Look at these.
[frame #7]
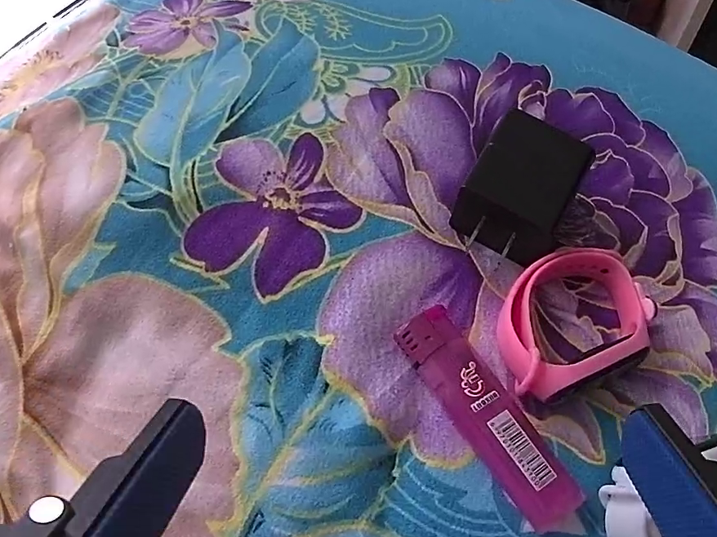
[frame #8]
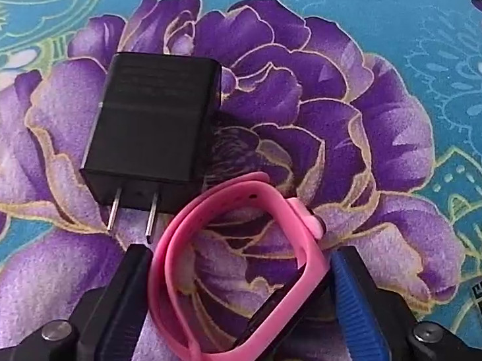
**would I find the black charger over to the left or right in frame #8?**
left

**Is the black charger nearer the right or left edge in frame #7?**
right

